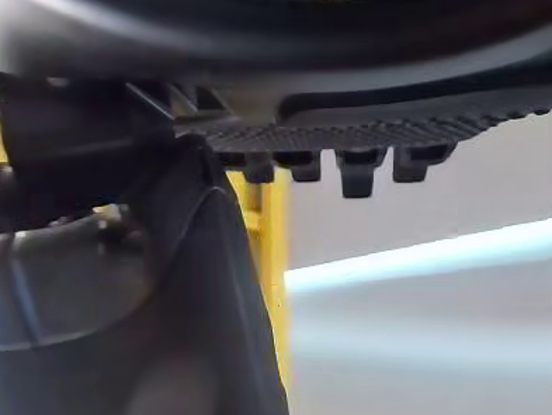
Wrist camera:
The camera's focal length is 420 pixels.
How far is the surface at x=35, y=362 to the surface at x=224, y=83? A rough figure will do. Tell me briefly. Close to 4cm.
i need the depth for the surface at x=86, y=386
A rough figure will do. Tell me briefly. About 6cm from the camera.
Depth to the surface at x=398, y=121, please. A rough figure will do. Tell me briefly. Somewhere near 7cm.
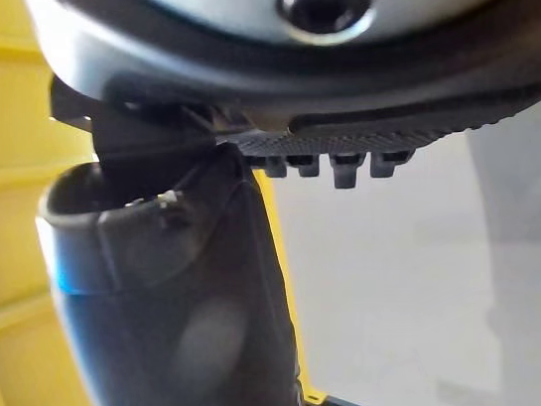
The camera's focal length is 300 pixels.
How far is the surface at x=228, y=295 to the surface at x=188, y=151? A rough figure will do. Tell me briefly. Close to 3cm.
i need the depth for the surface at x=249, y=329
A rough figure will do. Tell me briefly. About 7cm from the camera.
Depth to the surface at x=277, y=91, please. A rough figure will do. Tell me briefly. Somewhere near 6cm.
